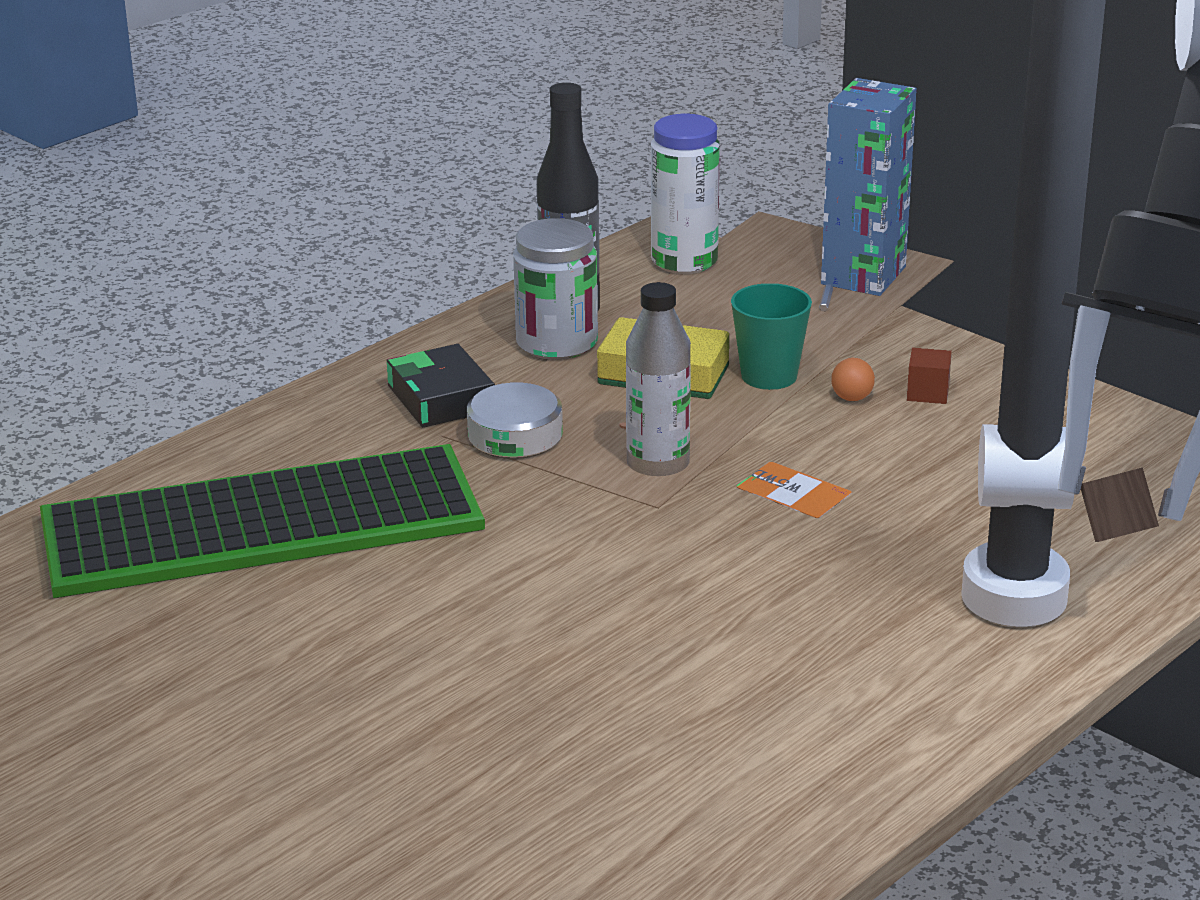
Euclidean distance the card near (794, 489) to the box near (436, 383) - 1 foot
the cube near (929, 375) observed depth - 7 feet
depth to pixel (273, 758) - 6 feet
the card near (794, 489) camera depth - 7 feet
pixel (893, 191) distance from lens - 8 feet
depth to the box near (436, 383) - 7 feet
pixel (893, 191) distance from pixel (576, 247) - 1 foot
